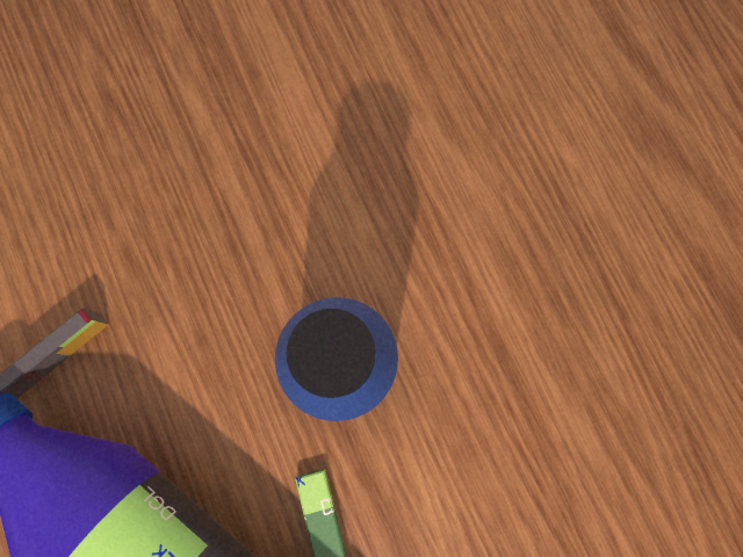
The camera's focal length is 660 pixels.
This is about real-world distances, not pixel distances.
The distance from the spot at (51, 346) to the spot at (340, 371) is 17.0 centimetres.
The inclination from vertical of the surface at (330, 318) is 90 deg.
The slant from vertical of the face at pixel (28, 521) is 62 deg.
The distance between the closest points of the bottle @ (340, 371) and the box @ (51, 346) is 9.9 centimetres.
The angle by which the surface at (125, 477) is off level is 59 deg.
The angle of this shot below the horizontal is 80 deg.
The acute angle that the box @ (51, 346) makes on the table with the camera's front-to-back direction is 50 deg.
